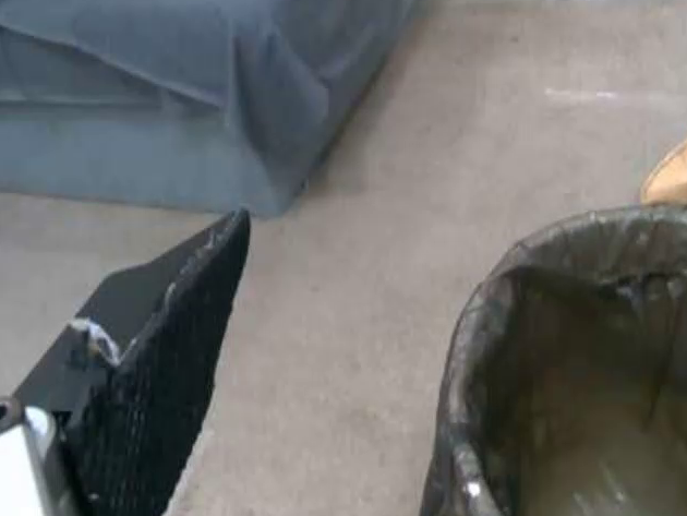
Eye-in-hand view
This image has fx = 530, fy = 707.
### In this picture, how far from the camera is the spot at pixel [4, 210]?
122.1 centimeters.

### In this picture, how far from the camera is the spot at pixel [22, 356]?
89.1 centimeters.

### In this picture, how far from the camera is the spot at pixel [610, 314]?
38.6 centimeters.

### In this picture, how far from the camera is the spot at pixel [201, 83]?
82.8 centimeters.

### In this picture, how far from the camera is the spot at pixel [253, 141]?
83.7 centimeters.

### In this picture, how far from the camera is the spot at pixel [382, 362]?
69.1 centimeters.

